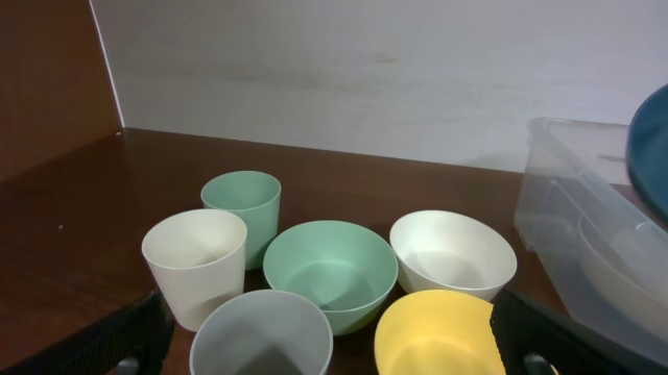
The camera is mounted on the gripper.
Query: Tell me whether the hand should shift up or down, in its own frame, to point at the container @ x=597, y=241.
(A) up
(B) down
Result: (B)
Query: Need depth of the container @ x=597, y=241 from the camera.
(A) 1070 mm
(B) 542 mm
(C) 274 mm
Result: (C)
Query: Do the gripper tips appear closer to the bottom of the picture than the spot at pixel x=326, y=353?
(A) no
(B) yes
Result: (A)
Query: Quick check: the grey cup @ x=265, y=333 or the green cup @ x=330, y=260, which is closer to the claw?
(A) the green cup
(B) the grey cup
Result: (B)
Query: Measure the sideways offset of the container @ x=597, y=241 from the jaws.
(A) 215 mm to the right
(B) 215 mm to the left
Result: (A)
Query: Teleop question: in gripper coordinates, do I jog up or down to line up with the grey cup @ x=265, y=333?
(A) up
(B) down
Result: (B)
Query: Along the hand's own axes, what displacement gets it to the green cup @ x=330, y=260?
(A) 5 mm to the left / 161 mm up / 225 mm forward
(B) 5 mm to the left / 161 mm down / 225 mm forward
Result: (B)
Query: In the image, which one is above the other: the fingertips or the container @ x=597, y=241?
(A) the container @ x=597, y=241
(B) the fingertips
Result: (A)
